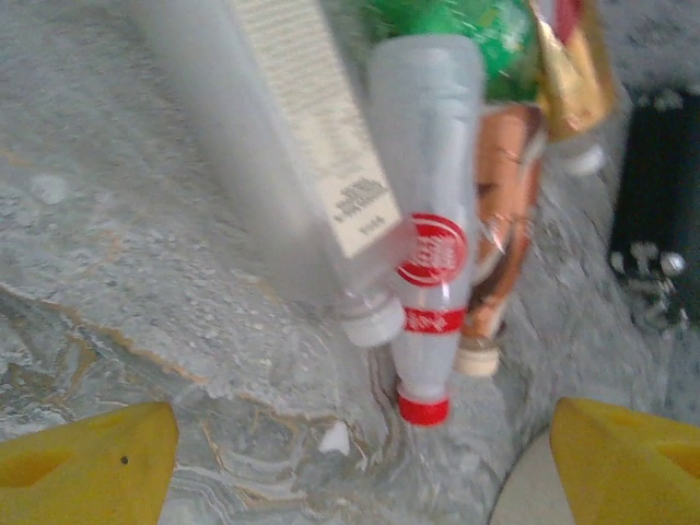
<question>From the camera's view, to catch the white label located at <295, 142> before it topples sideways into the red cap located at <423, 410>, put the support on its left or right side?</question>
<answer>Right.</answer>
<question>Does the white label located at <295, 142> miss out on being the less distant of it and the red cap located at <423, 410> from the lens?</question>
<answer>No.</answer>
<question>When swapping the red cap located at <423, 410> and the white label located at <295, 142>, which object travels toward the right of the frame: the white label located at <295, 142> or the red cap located at <423, 410>?</question>
<answer>The white label.</answer>
